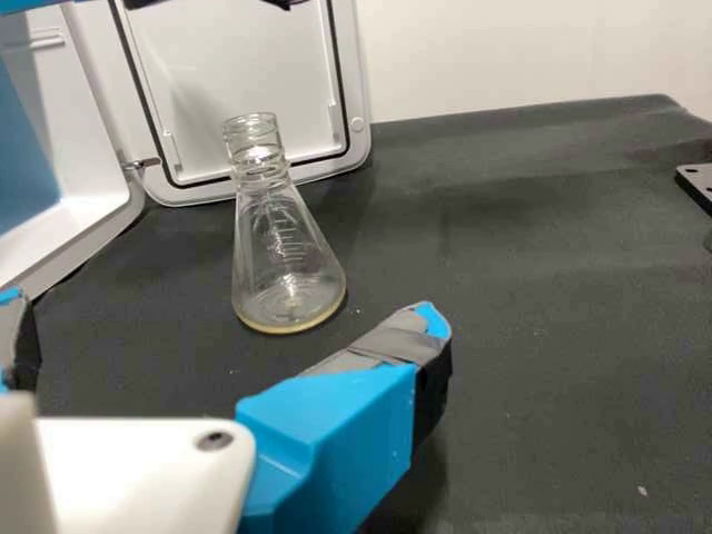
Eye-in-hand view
Can you tell how far the black mounting plate @ [696, 184] is from the camera?
a) 24.2 in
b) 16.9 in
b) 16.9 in
From this vantage point, how far off is the spot at pixel [704, 413]?
a) 37.9 in
b) 9.2 in
c) 76.8 in
d) 18.7 in
b) 9.2 in
Compute the depth of the open door @ [245, 67] in camera coordinates.
a) 37.8 in
b) 11.6 in
c) 21.0 in
c) 21.0 in
I want to know how far the spot at pixel [19, 50] is from the camera.
a) 9.6 in
b) 4.9 in
c) 18.9 in
d) 2.5 in
c) 18.9 in
Estimate how far from the lens the spot at pixel [157, 269] is.
a) 17.4 in
b) 8.4 in
a) 17.4 in
